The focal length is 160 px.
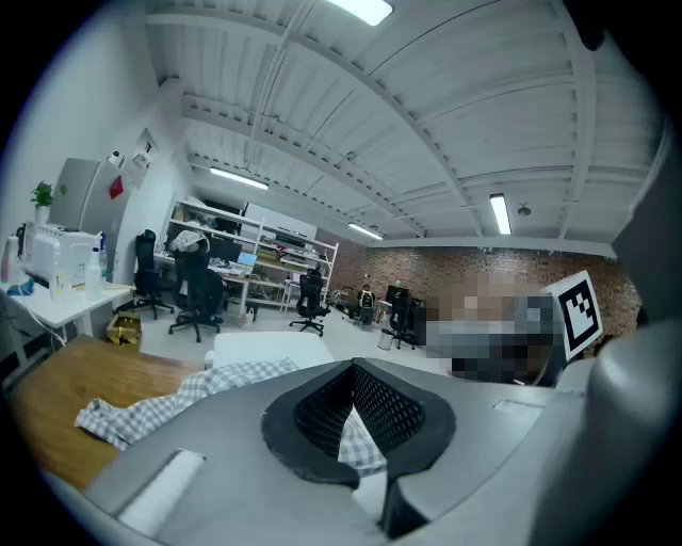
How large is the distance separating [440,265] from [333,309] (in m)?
3.378

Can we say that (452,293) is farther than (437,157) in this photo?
Yes

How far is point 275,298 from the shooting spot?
138.31 inches

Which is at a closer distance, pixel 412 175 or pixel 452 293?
pixel 412 175

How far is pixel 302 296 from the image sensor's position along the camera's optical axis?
2.693 m

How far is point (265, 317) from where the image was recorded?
2883mm

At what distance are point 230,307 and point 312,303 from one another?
1.516 meters

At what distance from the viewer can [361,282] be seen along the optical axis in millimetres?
5560

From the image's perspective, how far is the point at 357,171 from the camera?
2349mm

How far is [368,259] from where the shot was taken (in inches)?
218.25

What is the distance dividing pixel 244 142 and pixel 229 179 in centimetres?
148.8

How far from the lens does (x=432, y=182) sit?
2.103m

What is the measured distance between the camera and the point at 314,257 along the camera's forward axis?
12.926ft

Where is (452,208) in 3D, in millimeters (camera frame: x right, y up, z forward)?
(1876, 1191, 2355)

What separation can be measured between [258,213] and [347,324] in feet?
16.804

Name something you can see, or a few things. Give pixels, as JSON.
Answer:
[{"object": "checked cloth", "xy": [357, 440]}]

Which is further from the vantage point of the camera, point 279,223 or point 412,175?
point 279,223

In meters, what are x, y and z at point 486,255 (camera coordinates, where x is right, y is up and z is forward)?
(2.928, 0.445, 2.654)
